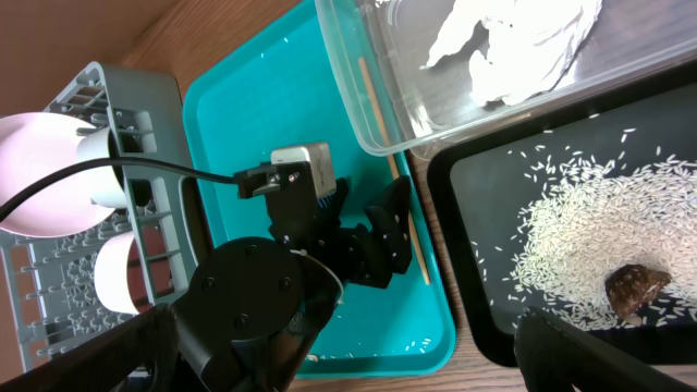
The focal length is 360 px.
Input: In the approach direction, what's the distance between the fingertips and the teal tray @ <263, 103>?
A) 7.5in
B) 14.9in
C) 10.6in
D) 21.0in
Output: B
Input: Does the TCP fall short of the shallow black rectangular plastic tray @ <649, 105> after 4.5in along its heading?
A) No
B) Yes
Output: B
Input: up/down in my cam frame to face the shallow black rectangular plastic tray @ <649, 105>
A) down
B) up
Output: B
Input: How far apart sideways are the gripper tips and the shallow black rectangular plastic tray @ <649, 105>, and in what direction?
A) 8.7in to the right
B) 8.7in to the left
Output: A
